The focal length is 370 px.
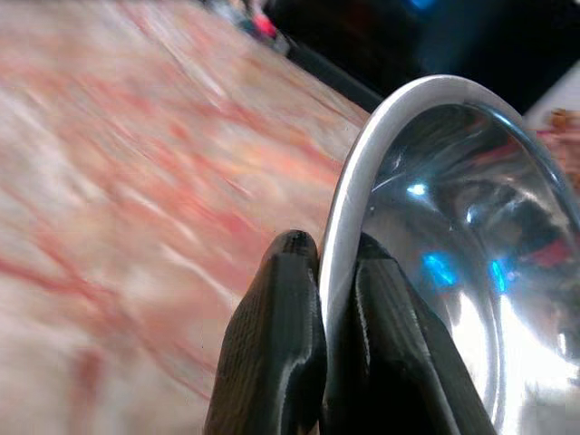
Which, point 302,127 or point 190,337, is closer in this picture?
point 190,337

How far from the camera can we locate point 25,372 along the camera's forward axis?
0.169 metres

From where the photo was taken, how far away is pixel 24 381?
16.7 cm

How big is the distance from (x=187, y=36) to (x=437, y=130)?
1.993 ft

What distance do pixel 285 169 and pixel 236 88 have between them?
19.2 cm

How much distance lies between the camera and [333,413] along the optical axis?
0.065m

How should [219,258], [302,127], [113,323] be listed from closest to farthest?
[113,323]
[219,258]
[302,127]

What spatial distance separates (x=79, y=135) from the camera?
0.304 meters

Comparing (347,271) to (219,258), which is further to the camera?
(219,258)

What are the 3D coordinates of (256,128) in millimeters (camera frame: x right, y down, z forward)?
(-48, -121, 485)

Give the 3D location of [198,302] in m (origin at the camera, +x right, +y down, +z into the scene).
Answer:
(-0.062, 0.054, 0.244)

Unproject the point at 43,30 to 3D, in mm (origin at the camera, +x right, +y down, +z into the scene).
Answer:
(-272, -209, 402)

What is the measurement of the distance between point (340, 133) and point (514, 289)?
510 millimetres

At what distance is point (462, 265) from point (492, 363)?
0.044 metres

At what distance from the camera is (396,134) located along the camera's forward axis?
98 millimetres

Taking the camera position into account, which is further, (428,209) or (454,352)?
(428,209)

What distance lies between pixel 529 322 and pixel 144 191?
26.8 centimetres

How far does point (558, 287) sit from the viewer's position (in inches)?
6.41

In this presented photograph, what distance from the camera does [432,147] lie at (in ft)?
0.446

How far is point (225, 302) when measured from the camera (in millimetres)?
255

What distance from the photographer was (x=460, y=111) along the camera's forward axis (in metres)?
0.122

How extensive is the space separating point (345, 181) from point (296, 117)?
1.761 feet

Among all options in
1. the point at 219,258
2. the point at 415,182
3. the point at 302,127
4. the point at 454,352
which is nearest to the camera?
the point at 454,352
